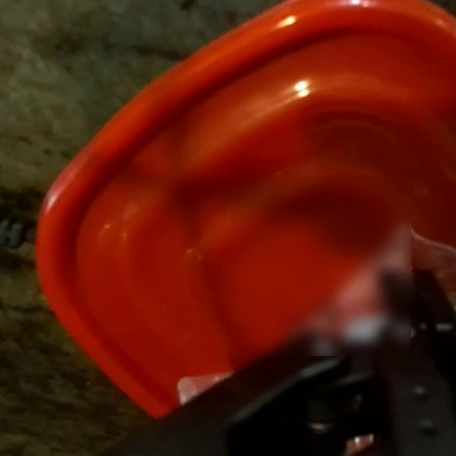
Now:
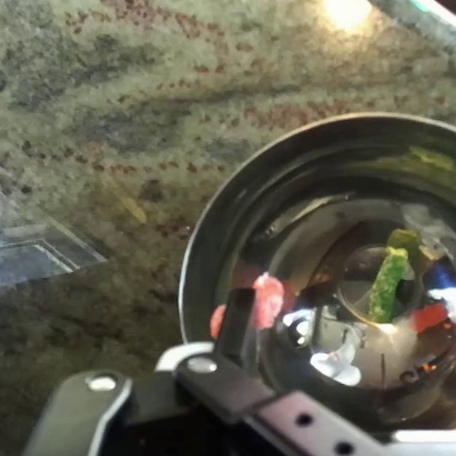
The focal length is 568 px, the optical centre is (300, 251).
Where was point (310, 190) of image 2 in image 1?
out of view
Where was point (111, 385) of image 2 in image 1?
on the gripper
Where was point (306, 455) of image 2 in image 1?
on the gripper
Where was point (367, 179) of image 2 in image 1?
out of view
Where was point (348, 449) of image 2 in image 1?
on the gripper
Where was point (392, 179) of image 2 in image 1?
out of view
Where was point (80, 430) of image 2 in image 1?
on the gripper
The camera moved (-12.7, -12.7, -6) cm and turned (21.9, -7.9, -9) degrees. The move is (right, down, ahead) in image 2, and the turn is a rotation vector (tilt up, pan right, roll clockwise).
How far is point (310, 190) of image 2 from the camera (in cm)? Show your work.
Same point in image 1: out of view, so can't triangulate
Depth by eye ≈ 19.4 cm
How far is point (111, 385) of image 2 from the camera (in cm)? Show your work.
Same point in image 1: it moves with the camera, so can't triangulate
Depth by eye ≈ 10.7 cm
